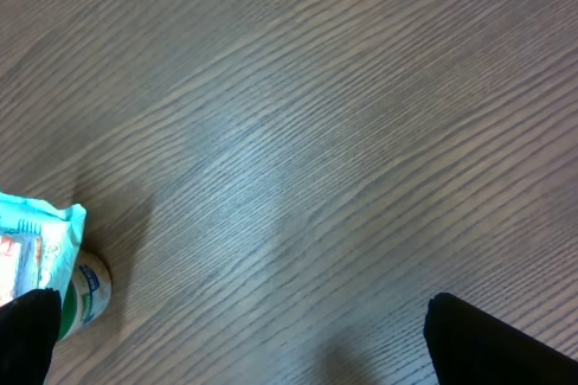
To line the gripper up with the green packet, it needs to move one hundred fifty-four millimetres to the left.
